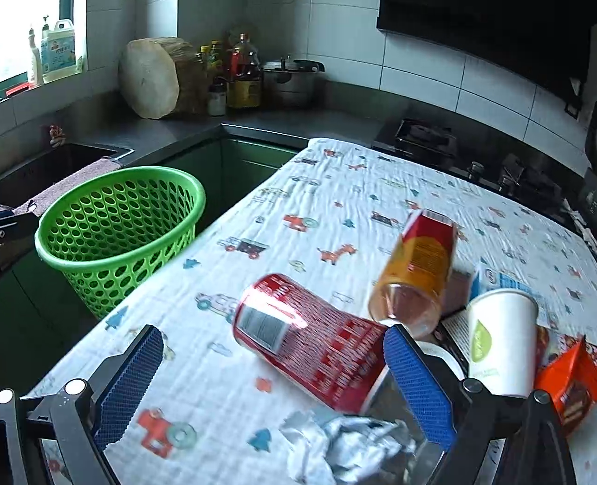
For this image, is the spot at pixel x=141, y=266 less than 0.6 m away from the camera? Yes.
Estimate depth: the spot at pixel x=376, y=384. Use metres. 0.138
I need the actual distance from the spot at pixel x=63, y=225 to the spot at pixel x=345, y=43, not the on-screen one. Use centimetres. 116.4
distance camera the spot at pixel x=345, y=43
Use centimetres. 96.6
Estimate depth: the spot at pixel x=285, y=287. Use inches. 7.5
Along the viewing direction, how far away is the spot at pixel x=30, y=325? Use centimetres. 36.3
